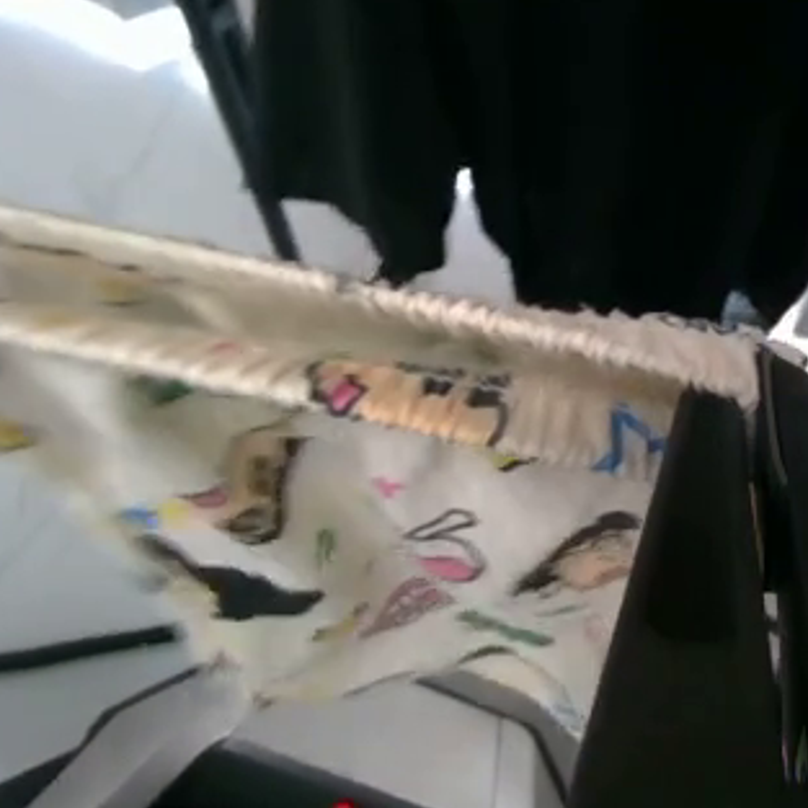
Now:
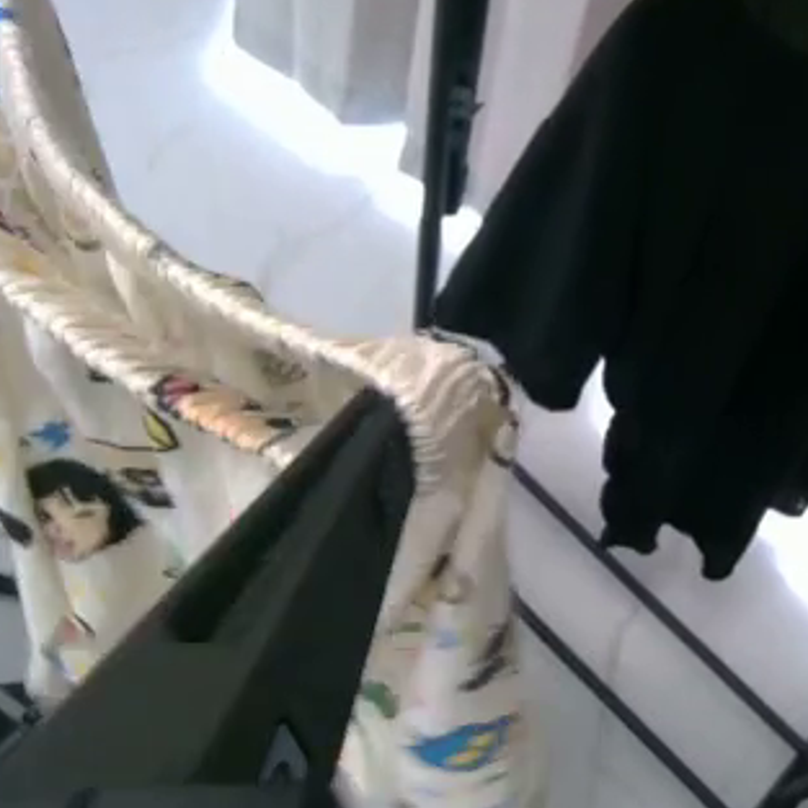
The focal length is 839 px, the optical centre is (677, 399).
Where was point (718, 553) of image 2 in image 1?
hidden
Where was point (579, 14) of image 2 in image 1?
out of view
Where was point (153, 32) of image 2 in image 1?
out of view
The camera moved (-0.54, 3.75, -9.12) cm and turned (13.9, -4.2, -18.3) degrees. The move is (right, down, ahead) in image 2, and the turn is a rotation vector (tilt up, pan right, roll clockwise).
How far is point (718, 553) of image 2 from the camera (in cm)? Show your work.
Match in image 1: hidden, so can't triangulate
Depth ~ 83.3 cm
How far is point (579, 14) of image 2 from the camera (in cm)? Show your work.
Match in image 1: out of view, so can't triangulate
Depth ~ 110.9 cm
